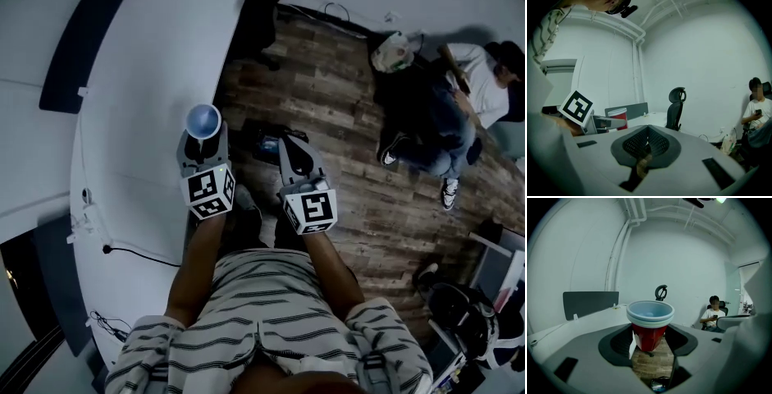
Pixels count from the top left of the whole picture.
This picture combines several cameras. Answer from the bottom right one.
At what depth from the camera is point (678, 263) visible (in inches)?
41.42

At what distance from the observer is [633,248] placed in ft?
3.430

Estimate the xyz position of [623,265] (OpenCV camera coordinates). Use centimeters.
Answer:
(-52.6, -63.1, 106.0)

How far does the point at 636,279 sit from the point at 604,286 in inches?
23.32

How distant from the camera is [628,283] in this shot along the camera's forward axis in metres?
1.096

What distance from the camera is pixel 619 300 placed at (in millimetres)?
1125

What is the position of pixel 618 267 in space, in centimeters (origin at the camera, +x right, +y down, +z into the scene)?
(-56.7, -54.1, 94.2)

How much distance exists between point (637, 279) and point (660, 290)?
1.687 feet

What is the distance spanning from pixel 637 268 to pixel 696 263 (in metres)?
1.331

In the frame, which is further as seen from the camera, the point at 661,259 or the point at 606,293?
the point at 661,259

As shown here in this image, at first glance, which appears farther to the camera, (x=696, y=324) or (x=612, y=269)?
(x=696, y=324)

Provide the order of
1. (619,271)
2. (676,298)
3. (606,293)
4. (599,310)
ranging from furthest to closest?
(676,298), (619,271), (606,293), (599,310)

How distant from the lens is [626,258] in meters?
1.052

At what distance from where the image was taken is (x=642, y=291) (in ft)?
3.652

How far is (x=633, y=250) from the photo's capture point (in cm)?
104.8

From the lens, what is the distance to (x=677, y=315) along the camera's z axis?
1.140 m

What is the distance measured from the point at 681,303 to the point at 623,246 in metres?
1.712
